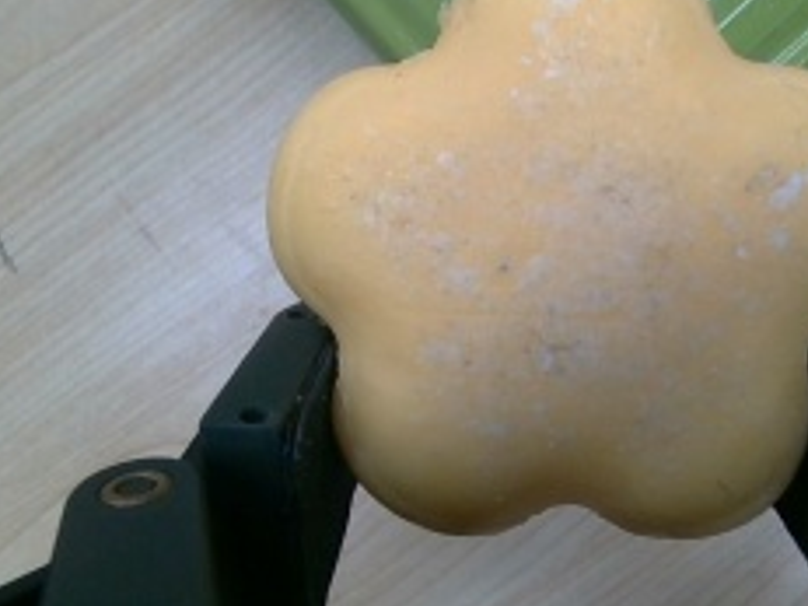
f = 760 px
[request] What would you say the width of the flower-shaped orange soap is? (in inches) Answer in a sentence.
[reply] I'd estimate 2.3 inches.
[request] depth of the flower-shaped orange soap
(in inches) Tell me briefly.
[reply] 2.7 inches or so.
